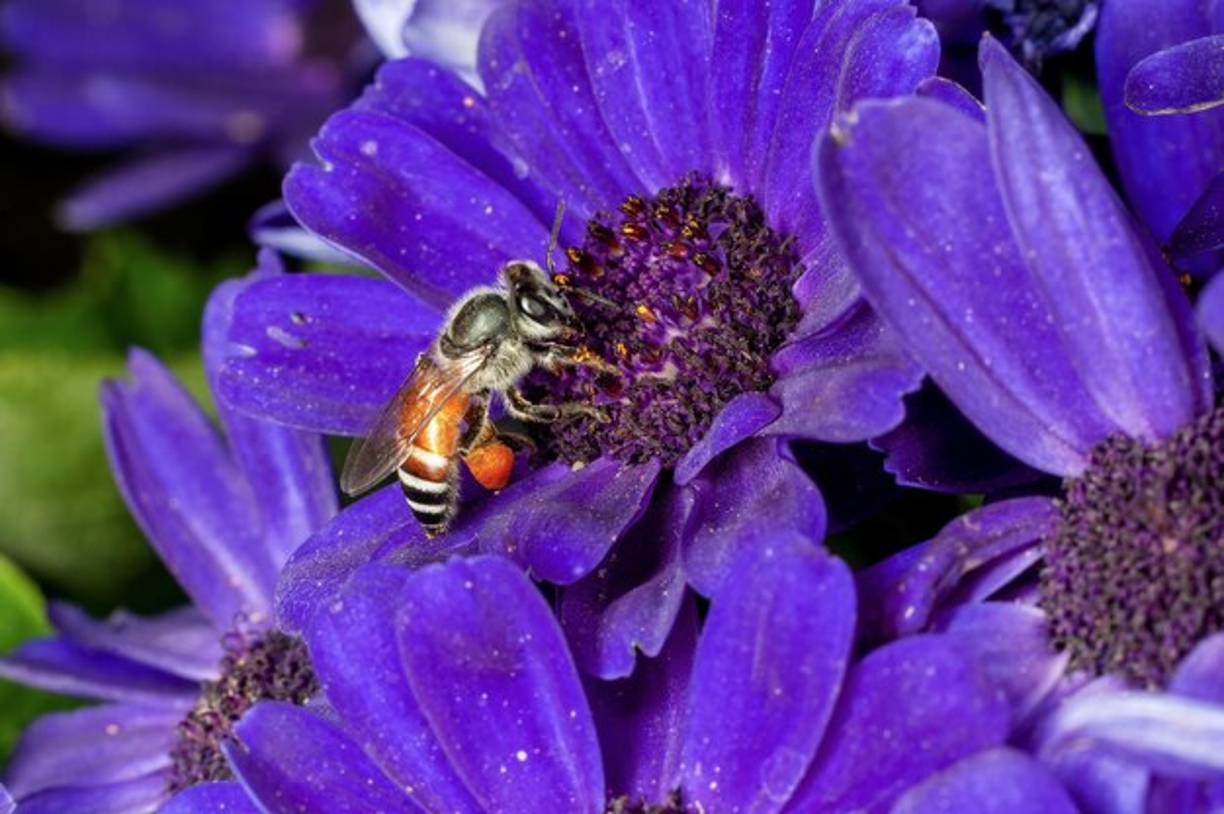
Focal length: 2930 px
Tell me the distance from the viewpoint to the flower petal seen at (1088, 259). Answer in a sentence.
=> From the viewpoint of this photo, the flower petal seen at (1088, 259) is 3.4 in away.
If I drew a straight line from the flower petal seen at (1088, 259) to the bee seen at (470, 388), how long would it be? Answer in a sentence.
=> The distance of the flower petal seen at (1088, 259) from the bee seen at (470, 388) is about 1.0 in.
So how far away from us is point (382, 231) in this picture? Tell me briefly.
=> Measured from the camera, point (382, 231) is 4.0 in away.
